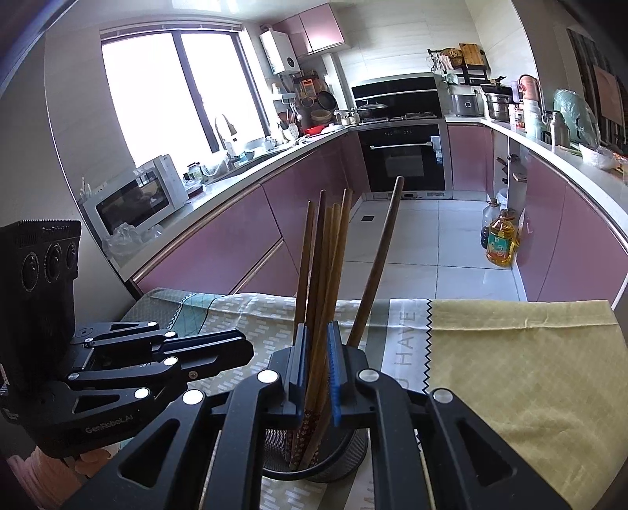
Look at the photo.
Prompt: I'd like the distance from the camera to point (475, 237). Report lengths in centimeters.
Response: 145.0

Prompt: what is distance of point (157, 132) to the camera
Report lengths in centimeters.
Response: 108.5

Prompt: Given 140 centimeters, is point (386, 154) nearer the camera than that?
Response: nope

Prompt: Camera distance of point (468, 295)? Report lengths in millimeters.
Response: 1124

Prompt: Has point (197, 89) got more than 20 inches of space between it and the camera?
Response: yep

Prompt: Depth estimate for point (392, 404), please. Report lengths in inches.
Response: 2.5

